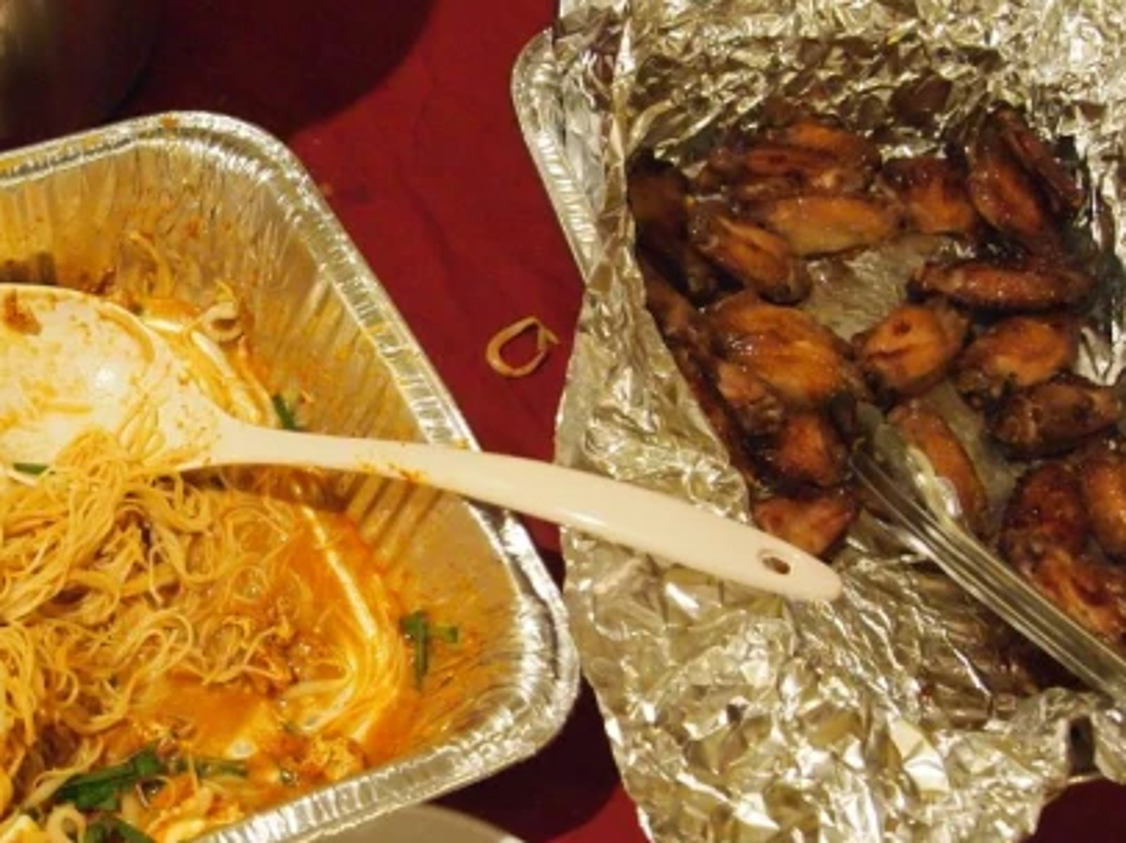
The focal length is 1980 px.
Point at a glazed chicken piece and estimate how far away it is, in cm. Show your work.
Pixel: (1005, 284)
Edges: (913, 281), (1091, 287)
Size in pixels = sqrt((1091 - 913)^2 + (287 - 281)^2) = 178 px
Real size ≈ 5.6 cm
Depth = focal length * real size / size in pixels = 1980 * 5.6 / 178 = 62.3 cm
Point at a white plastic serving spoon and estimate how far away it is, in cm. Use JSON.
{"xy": [165, 417], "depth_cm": 57.1}
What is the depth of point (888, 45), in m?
0.653
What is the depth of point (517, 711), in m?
0.503
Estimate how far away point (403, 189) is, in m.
0.674
